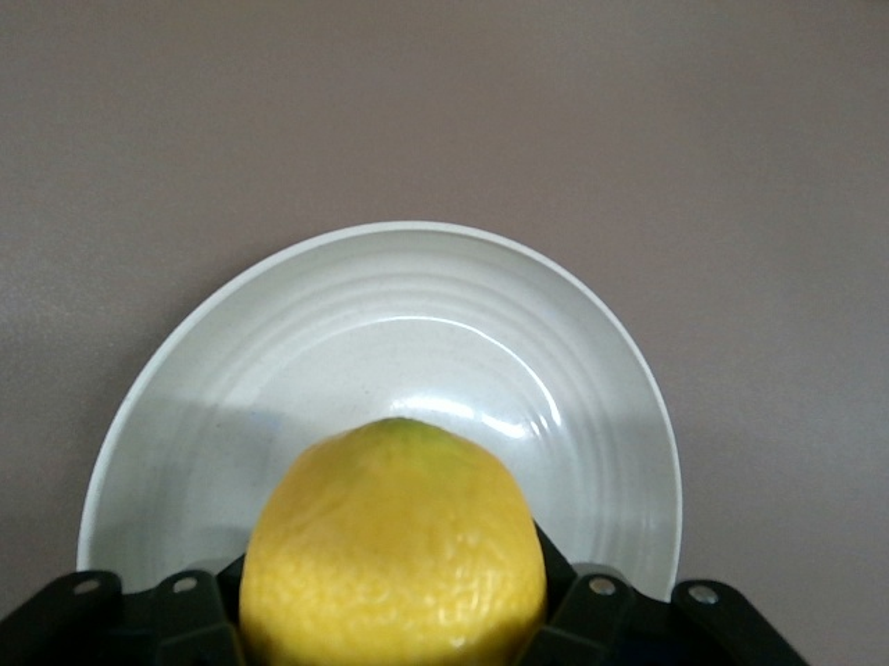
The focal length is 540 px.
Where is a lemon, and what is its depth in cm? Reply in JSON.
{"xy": [393, 551], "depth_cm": 9.2}
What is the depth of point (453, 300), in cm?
18.9
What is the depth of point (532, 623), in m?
0.099
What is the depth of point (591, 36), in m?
0.234
